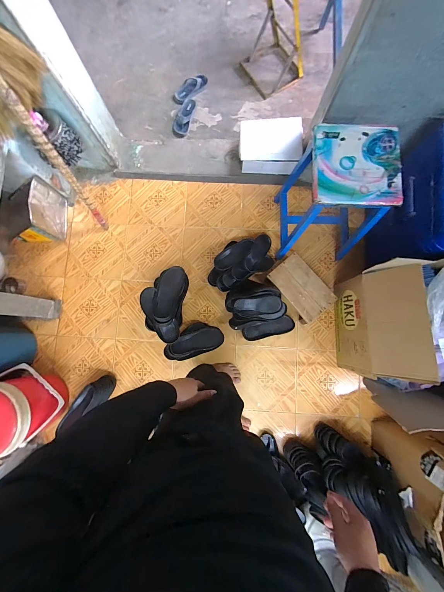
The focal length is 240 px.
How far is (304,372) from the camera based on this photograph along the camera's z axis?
3.872 ft

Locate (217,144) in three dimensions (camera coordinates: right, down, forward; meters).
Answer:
(-0.024, -0.818, 1.317)

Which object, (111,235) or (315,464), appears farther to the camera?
(111,235)

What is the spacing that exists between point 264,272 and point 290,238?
24.3 cm

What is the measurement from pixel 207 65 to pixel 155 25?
1.451 feet

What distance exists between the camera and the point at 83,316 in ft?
4.020

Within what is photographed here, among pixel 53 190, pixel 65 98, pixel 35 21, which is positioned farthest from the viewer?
pixel 53 190

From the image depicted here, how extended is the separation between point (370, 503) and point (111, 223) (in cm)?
165.0

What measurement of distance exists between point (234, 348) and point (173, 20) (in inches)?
82.47

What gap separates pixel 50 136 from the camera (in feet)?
3.151

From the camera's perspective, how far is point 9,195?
120.8 cm

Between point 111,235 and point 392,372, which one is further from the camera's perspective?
point 111,235

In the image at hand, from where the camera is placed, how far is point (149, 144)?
1.337m

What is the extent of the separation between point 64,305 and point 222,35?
1.904 m

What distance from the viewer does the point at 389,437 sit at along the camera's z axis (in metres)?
1.053

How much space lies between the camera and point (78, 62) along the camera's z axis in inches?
37.42

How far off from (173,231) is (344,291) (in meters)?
0.885

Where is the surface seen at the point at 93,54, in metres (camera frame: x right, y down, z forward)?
(-0.827, -1.553, 1.571)

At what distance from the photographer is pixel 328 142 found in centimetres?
76.8

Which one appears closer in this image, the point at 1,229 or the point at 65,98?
the point at 65,98

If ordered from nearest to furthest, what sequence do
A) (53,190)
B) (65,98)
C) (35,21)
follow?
(35,21) < (65,98) < (53,190)

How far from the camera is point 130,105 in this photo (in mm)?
1528

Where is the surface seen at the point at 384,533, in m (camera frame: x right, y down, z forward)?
(0.575, 0.840, 0.864)
